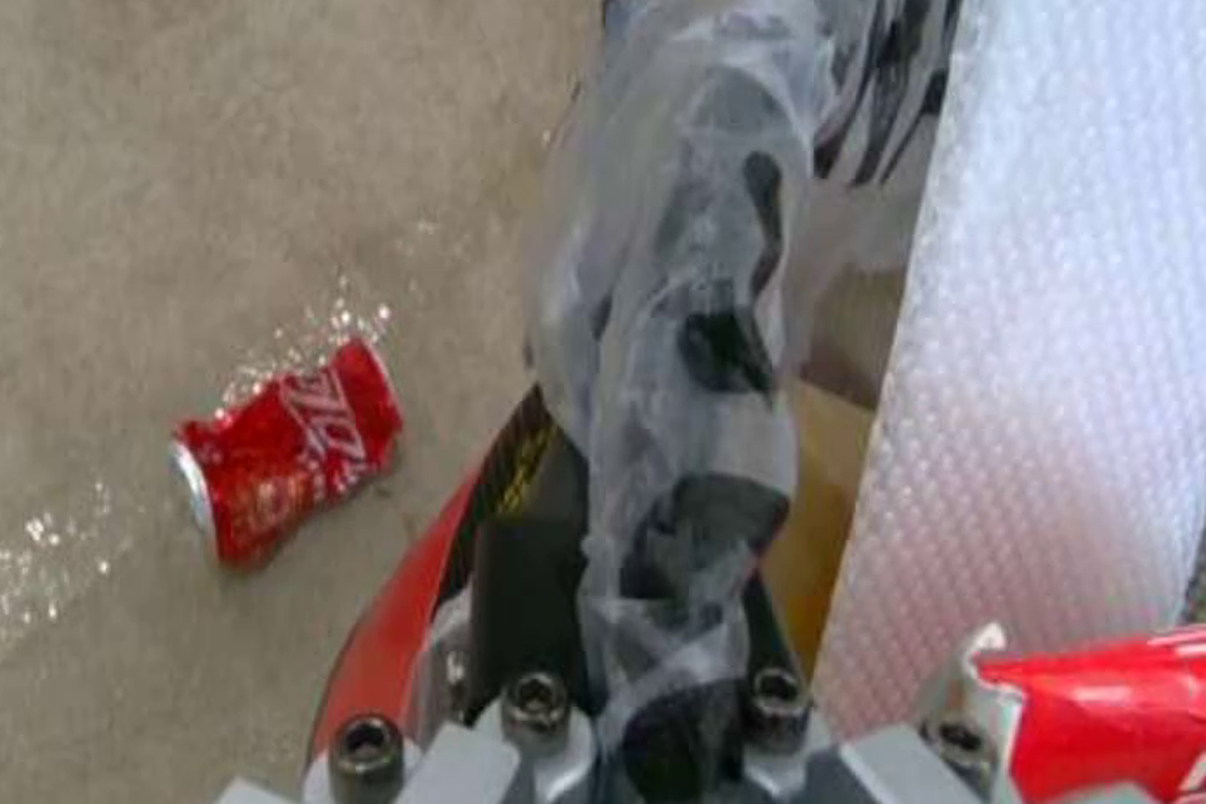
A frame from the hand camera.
What's the span of the red can along its longest direction? Report lengths in cm. Answer in a sentence.
Answer:
The longest measurement of the red can is around 11.8 cm.
For this image, determine the depth of the red can. Report lengths in cm. Answer in a sentence.
Answer:
In this image, the depth of the red can is roughly 47.1 cm.
